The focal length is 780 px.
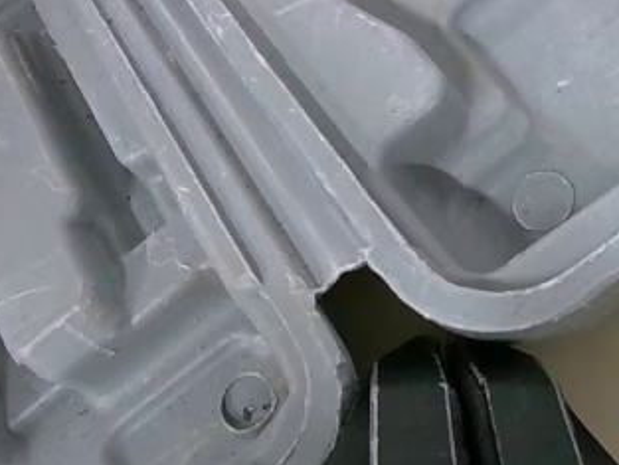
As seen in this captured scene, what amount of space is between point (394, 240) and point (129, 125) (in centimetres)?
5.0

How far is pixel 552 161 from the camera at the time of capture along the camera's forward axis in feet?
0.328

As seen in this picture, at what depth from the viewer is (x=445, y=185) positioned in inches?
3.90

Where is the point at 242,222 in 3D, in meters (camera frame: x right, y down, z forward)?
(-0.008, -0.001, 0.097)

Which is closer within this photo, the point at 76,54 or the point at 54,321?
the point at 54,321

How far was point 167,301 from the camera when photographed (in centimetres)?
10.6

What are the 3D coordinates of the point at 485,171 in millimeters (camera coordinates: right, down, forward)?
(23, -8, 101)

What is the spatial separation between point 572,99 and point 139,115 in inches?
2.33

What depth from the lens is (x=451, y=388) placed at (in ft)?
0.272

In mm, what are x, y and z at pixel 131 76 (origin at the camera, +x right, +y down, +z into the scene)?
(-25, -22, 115)

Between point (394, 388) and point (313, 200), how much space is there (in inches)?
0.98

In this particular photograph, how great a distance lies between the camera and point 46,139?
122 mm

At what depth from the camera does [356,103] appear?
9.6 centimetres

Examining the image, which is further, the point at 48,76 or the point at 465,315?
the point at 48,76

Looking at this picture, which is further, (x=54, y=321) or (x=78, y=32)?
(x=78, y=32)

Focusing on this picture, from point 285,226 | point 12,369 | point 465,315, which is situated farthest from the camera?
point 12,369

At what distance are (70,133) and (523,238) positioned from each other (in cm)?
7.2

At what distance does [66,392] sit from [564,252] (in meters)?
0.075

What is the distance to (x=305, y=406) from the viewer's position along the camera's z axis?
80 mm

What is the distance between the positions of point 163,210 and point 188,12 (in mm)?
29

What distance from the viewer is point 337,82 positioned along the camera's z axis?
98mm

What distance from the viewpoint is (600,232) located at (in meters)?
0.077

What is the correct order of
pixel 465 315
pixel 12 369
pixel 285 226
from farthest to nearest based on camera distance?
pixel 12 369 > pixel 285 226 > pixel 465 315
